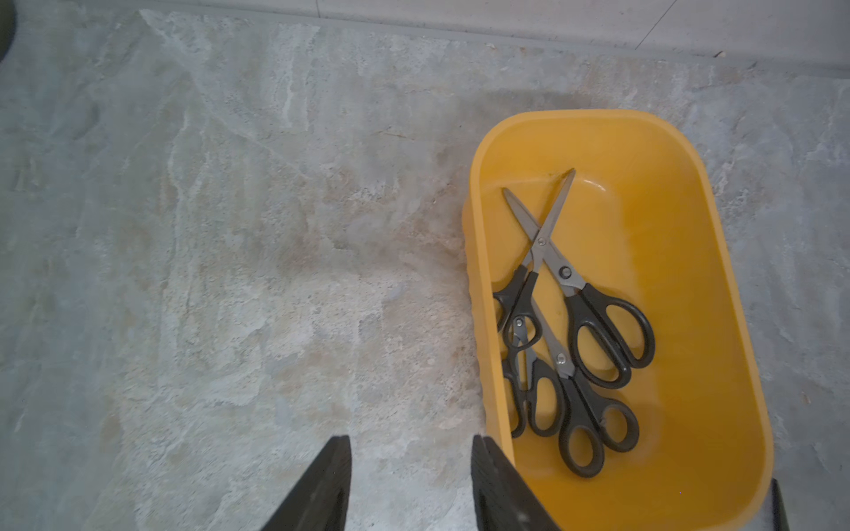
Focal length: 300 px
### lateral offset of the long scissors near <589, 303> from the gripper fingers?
right: 13.7 cm

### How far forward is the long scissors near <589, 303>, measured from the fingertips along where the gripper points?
13.7 cm

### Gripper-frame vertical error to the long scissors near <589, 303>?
down: 3.5 cm

